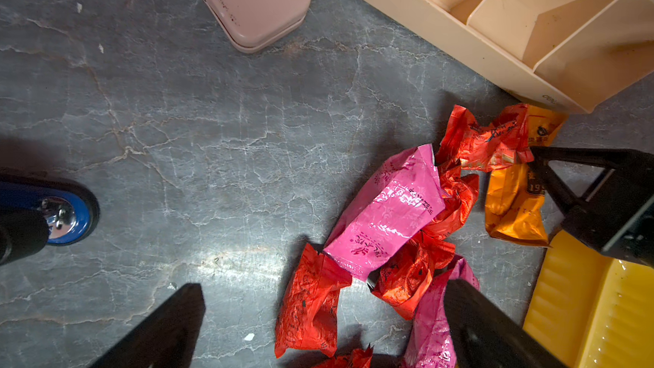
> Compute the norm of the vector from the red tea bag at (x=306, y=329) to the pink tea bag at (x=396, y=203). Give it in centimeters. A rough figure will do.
About 12 cm apart.
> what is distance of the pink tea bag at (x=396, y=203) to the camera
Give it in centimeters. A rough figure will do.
The camera is 20 cm from the pink tea bag at (x=396, y=203).
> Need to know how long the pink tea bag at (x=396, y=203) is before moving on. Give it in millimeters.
Roughly 118 mm.
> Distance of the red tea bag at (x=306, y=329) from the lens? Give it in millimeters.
Roughly 205 mm.
